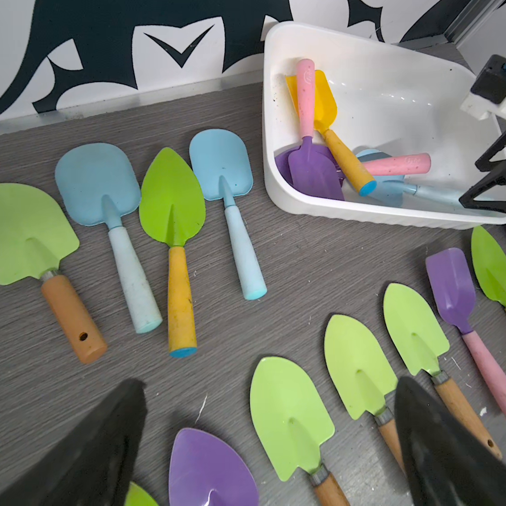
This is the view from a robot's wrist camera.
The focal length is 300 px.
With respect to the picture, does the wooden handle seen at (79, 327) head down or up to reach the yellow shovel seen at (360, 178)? Up.
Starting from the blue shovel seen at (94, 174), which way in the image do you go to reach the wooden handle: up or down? Down.
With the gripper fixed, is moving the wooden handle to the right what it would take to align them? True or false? True.
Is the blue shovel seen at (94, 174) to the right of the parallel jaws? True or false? False.
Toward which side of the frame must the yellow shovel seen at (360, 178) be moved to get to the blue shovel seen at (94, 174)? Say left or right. Left.
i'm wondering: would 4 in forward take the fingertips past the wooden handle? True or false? False.
